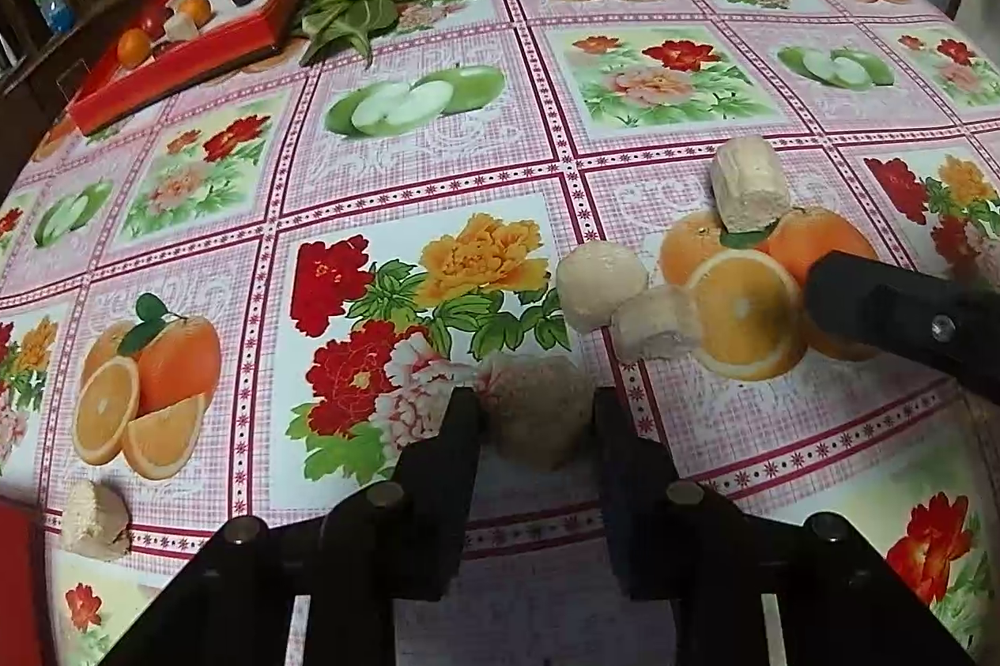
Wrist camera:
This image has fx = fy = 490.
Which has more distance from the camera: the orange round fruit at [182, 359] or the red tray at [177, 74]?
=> Seen from the camera, of the red tray at [177, 74] and the orange round fruit at [182, 359] the further one is the red tray.
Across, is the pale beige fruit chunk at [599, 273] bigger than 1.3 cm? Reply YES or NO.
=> YES
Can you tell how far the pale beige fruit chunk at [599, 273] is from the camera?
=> The scene depth at the pale beige fruit chunk at [599, 273] is 13.5 cm.
